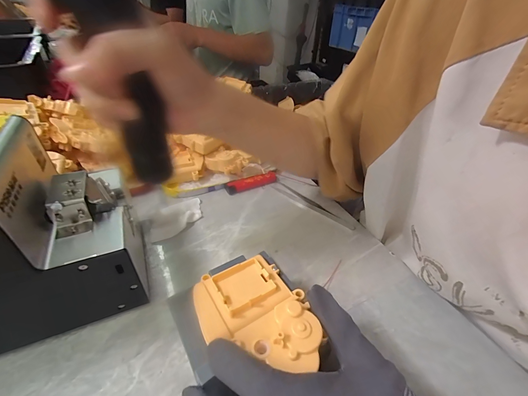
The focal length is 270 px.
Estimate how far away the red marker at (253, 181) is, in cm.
40.3
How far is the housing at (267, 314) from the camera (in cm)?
18.8
